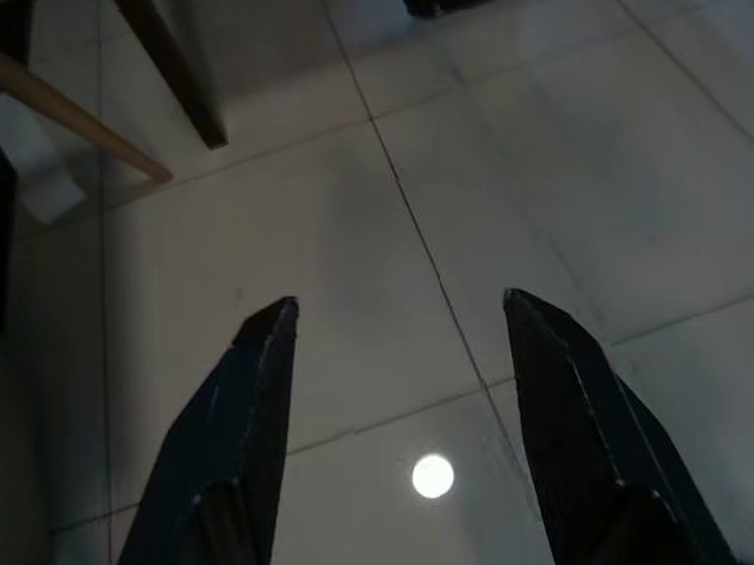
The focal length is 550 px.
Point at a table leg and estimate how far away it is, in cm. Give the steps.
Position in the image: (147, 36)
Edges: (137, 39), (165, 23)
Apparent size = √((165 − 137)² + (39 − 23)²) = 32 px
True size ≈ 4.9 cm
Depth = focal length × true size ÷ apparent size = 550 × 4.9 ÷ 32 = 84.2 cm
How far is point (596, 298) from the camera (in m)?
0.782
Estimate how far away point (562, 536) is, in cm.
8.1
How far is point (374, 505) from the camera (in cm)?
70.1
